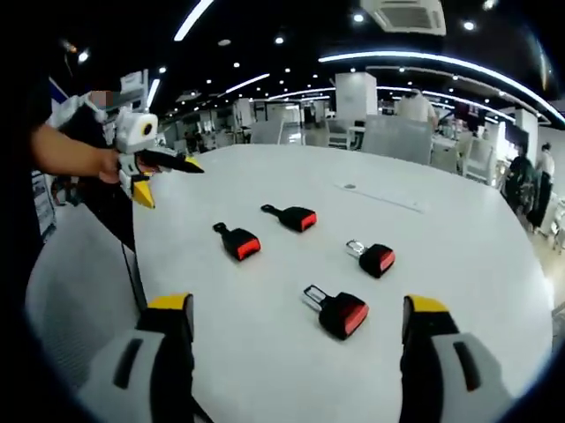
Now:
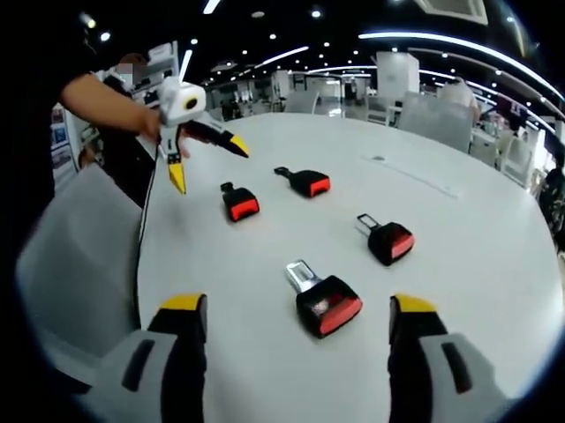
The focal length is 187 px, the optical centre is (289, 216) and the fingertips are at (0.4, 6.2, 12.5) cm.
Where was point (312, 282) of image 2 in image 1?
[326, 300]
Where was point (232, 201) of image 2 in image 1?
[236, 243]
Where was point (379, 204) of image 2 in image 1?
[359, 228]
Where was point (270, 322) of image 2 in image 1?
[300, 336]
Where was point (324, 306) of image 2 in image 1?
[343, 313]
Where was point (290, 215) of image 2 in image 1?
[288, 249]
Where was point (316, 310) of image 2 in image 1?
[339, 317]
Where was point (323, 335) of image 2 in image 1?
[346, 336]
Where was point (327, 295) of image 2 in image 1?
[344, 305]
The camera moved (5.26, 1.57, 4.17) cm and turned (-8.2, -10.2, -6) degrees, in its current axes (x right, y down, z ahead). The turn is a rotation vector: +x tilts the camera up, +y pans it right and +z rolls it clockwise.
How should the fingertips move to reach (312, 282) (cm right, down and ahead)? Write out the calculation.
Same point in image 1: (326, 300)
Lens distortion: small
With the camera's turn undone = (326, 300) rotated by (8.2, 10.2, 6) degrees = (351, 278)
Shift in x = 351 - 312 = 39 px
Pixels from centre = 351 - 289 = 62 px
Depth = (focal length · move right - pixels from centre · move ahead) / shift = (187 · 5.26 - 62 · 4.17) / 39 = (983.62 - 258.54) / 39 = 725.08 / 39 = 18.6 cm
Right of the camera ≈ 2.4 cm
Down from the camera ≈ 6.9 cm
From the fingertips = (right, down, depth) - fingertips = (2.4, 6.9, 18.6) - (0.4, 6.2, 12.5) = (2.0, 0.7, 6.1) cm
Between the fingers? no
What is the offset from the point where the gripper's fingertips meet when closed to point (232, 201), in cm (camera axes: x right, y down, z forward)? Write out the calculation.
Same point in image 1: (236, 243)
Lens distortion: small
With the camera's turn undone = (236, 243) rotated by (8.2, 10.2, 6) degrees = (270, 212)
Shift in x = 270 - 232 = 38 px
Pixels from centre = 270 - 289 = -19 px
Depth = (focal length · move right - pixels from centre · move ahead) / shift = (187 · 5.26 - (-19) · 4.17) / 38 = (983.62 - (-79.23)) / 38 = 1062.85 / 38 = 28.0 cm
Right of the camera ≈ -8.7 cm
Down from the camera ≈ -2.3 cm
From the fingertips = (right, down, depth) - fingertips = (-8.7, -2.3, 28.0) - (0.4, 6.2, 12.5) = (-9.1, -8.5, 15.5) cm
Between the fingers? no
